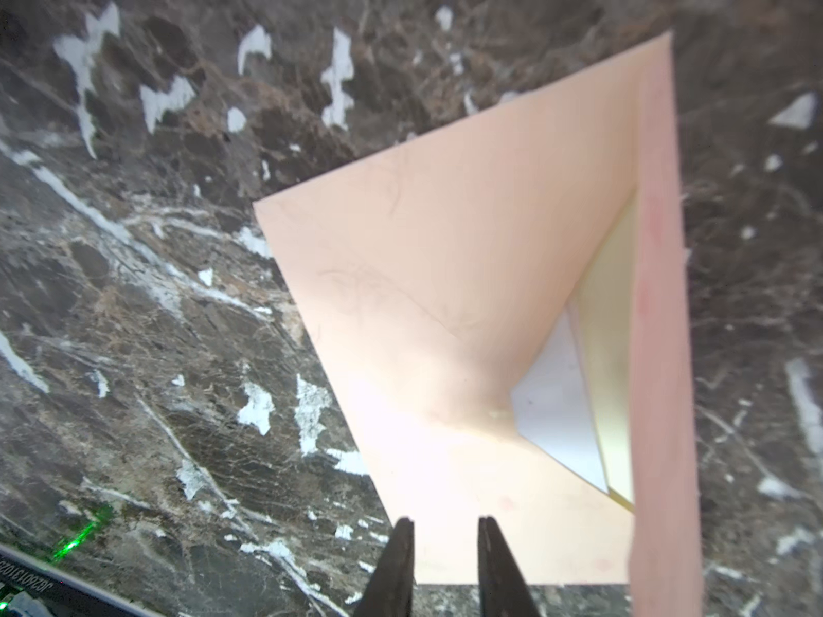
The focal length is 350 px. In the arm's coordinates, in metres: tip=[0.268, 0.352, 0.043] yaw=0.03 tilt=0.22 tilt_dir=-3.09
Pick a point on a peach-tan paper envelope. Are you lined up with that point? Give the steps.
Peach-tan paper envelope: at (435, 300)
Spot straight below the gripper: (458, 425)
Gap right in the image ≈ -0.009 m
Gap up in the image ≈ 0.042 m
Image right, in the arm's axes = (cos(yaw), sin(yaw)) = (cos(0.03), sin(0.03)) = (1.000, 0.030)
Image up, in the arm's axes = (-sin(yaw), cos(yaw)) = (-0.030, 1.000)
Move = gap right * image right + gap up * image up = -0.009 * (1.000, 0.030) + 0.042 * (-0.030, 1.000) = (-0.010, 0.042) m
Goal = tip + move = (0.268, 0.352) + (-0.010, 0.042) = (0.258, 0.394) m
Length of the move = sqrt((-0.010)^2 + 0.042^2) = 0.043 m
Lined up (within 0.02 m)? 0.043 >= 0.02, so no
